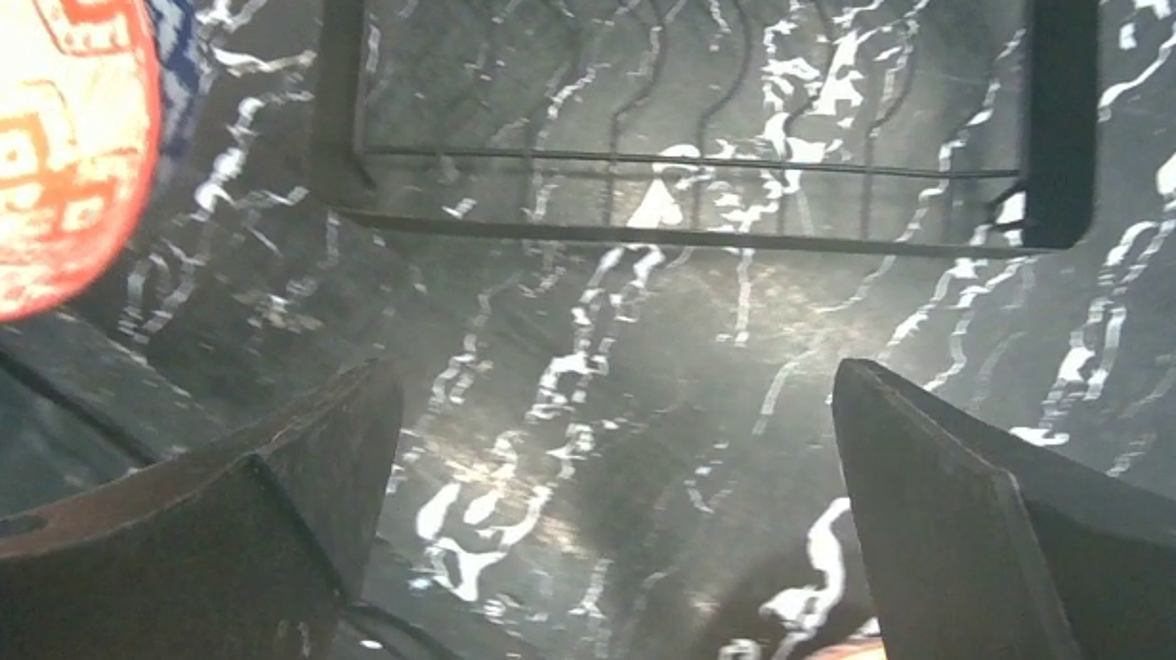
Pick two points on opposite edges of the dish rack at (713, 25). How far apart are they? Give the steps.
Real size ≈ 30.5 cm
Edges: (323, 30), (1096, 30)
Size in the image = 1096 - 323 = 773 px
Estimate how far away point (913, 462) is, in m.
0.107
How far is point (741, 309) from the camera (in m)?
0.362
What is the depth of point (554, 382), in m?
0.358
